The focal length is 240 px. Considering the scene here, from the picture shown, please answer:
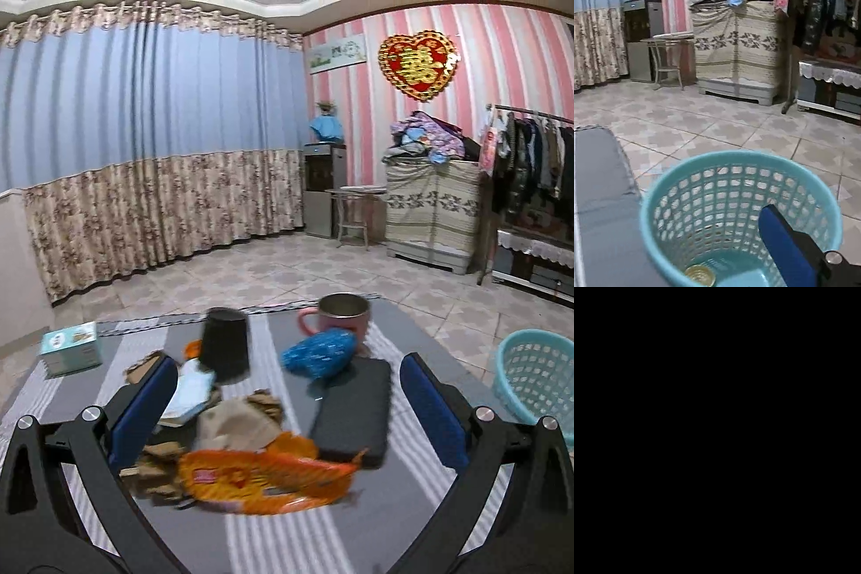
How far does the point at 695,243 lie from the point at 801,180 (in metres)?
0.22

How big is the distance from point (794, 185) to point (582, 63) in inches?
109.19

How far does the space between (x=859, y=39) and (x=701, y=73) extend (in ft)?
4.93

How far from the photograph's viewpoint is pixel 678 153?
53.12 inches

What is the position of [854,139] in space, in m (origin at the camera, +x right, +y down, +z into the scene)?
(0.987, -0.018, 1.542)

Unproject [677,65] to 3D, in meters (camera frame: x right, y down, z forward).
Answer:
(-0.419, -0.848, 2.555)

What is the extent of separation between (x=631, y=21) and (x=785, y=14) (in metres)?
1.85

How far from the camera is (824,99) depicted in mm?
1842

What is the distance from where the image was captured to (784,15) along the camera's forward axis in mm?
1735

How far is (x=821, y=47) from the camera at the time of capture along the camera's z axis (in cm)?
197.2

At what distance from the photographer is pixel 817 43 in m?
1.56

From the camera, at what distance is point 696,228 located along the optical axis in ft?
1.34

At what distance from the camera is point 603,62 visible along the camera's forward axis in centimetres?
257.9

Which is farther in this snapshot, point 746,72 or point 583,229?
point 746,72

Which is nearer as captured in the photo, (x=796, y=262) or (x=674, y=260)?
(x=796, y=262)

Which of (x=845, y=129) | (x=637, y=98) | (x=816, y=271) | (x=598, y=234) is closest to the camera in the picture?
(x=816, y=271)

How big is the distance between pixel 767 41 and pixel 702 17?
60.9cm

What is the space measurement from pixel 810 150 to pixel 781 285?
1.15m

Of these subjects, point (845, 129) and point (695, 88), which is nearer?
point (845, 129)

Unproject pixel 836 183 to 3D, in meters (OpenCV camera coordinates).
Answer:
(0.612, 0.197, 1.131)

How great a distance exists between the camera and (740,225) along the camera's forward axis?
438 millimetres

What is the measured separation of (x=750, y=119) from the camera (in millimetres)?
1786

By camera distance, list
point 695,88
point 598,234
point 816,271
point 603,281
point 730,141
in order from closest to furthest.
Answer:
point 816,271
point 603,281
point 598,234
point 730,141
point 695,88
